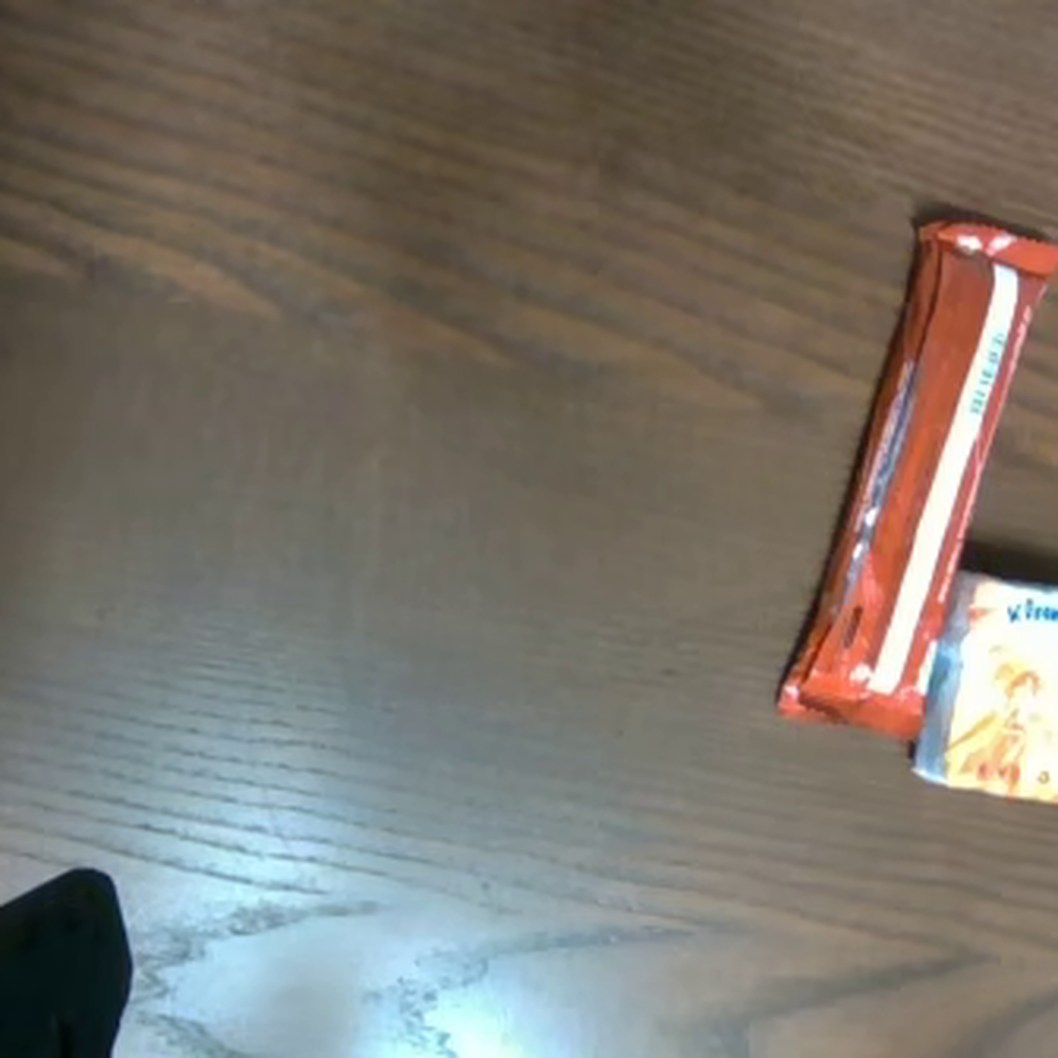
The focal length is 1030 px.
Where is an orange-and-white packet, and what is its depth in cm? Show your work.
Pixel: (861, 665)
Endpoints: (846, 722), (996, 228)
Size in the image = sqrt((996 - 846)^2 + (722 - 228)^2) = 516 px
Real size: about 17.8 cm
Distance = focal length * real size / size in the image = 1030 * 17.8 / 516 = 35.5 cm
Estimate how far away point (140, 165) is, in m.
0.310
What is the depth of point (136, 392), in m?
0.314
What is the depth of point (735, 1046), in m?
0.365
